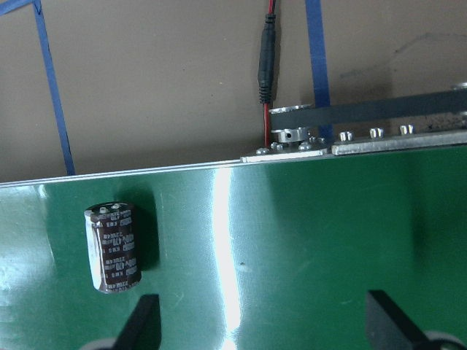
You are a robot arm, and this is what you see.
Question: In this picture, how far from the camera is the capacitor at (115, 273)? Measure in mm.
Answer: 215 millimeters

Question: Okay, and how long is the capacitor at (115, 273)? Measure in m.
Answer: 0.057 meters

